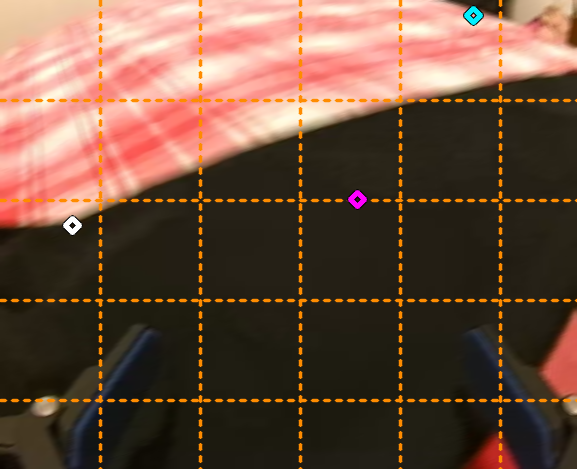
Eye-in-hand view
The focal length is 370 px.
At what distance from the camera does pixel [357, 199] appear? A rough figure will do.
187 mm
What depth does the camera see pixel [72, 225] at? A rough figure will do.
184 mm
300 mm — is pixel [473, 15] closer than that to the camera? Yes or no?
no
